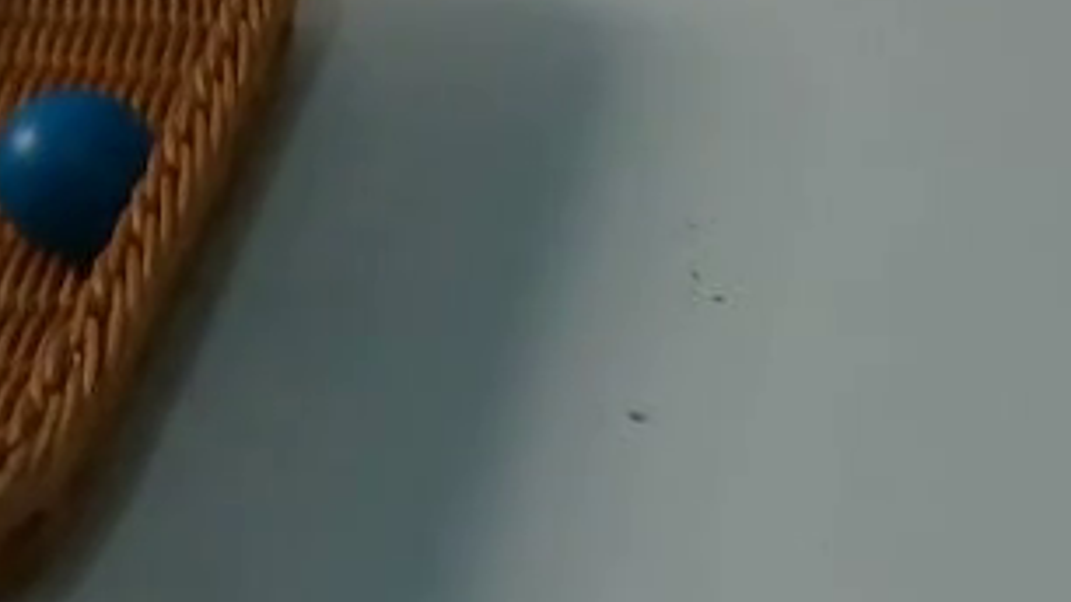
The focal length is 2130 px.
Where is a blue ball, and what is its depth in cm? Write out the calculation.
Pixel: (71, 152)
Edges: (29, 239), (99, 91)
Size in the image = √((99 - 29)² + (239 - 91)²) = 164 px
Physical size ≈ 4.2 cm
Distance from the camera = focal length · physical size / size in the image = 2130 · 4.2 / 164 = 54.5 cm
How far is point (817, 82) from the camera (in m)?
0.629
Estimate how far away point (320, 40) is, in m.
0.648
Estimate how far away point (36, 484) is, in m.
0.463
